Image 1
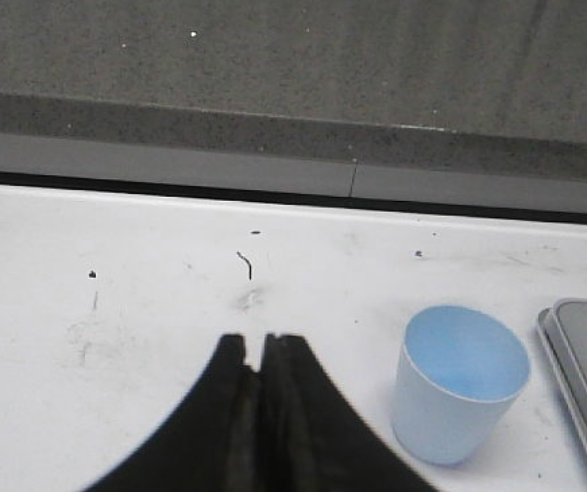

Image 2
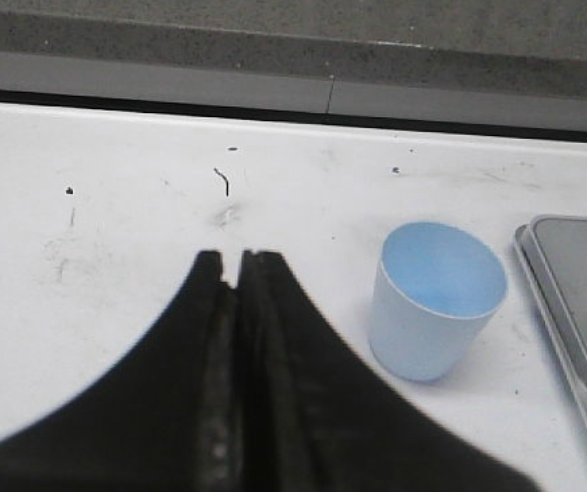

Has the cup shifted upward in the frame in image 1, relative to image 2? No.
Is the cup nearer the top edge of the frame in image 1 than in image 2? No.
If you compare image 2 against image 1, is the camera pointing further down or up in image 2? Down.
